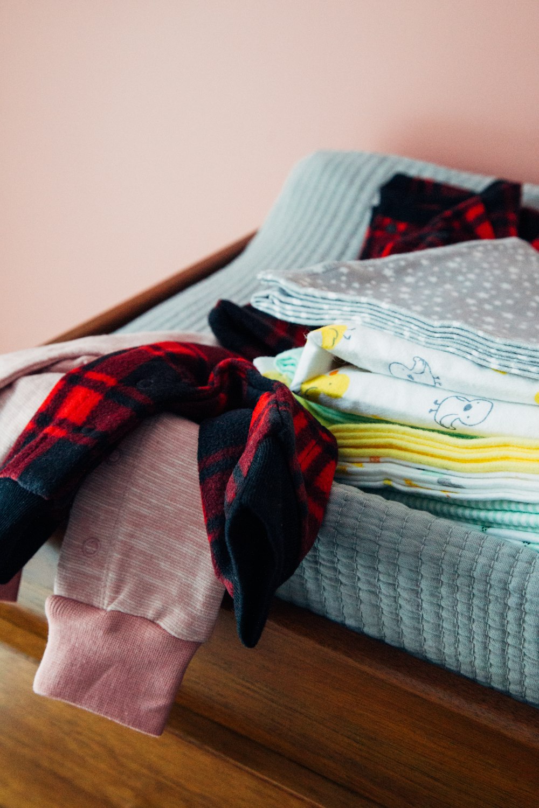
- Quick one: depth of the pink knit garment at (133, 581), in mm?
- 563 mm
- Check whether the distance from the camera to the pink ribbed cuff at (111, 664) is below 270 mm. True or false?
- false
- Depth reading at point (434, 367), in mm?
- 594 mm
- Any idea how far point (434, 367) is from point (192, 492), in mm?
- 157 mm
